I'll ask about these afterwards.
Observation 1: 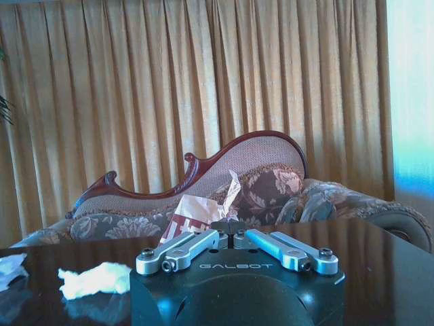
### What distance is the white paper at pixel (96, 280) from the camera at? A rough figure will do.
Approx. 0.4 meters

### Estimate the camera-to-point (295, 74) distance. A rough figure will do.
Approx. 2.4 meters

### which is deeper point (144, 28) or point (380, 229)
Point (144, 28)

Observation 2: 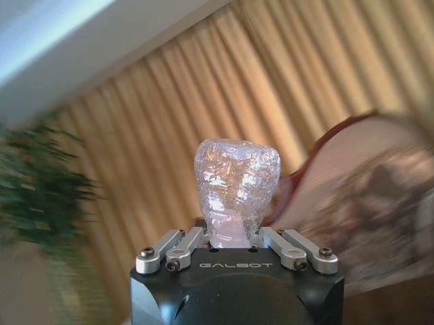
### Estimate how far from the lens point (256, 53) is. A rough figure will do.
Approx. 1.8 meters

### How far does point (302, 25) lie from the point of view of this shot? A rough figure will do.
Approx. 1.7 meters

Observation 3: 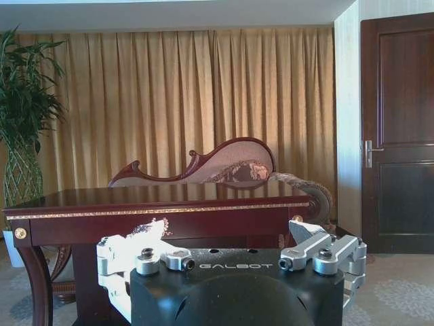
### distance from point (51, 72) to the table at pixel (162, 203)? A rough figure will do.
Approx. 2.9 meters

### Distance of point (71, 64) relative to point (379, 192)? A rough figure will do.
Approx. 3.5 meters

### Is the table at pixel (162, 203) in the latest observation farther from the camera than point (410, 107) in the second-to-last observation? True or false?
False

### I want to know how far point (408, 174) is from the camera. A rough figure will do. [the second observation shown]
Approx. 1.0 meters

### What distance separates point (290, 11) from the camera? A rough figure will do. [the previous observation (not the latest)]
Approx. 1.7 meters

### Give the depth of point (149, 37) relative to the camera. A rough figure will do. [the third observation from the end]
Approx. 2.3 meters

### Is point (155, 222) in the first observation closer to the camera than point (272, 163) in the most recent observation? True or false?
True

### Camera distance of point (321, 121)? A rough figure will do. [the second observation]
Approx. 1.7 meters

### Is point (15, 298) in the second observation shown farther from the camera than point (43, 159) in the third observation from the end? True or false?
False

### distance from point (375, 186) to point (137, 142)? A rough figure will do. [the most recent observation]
Approx. 2.5 meters

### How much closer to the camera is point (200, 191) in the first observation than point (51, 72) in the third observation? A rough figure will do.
1.2 meters

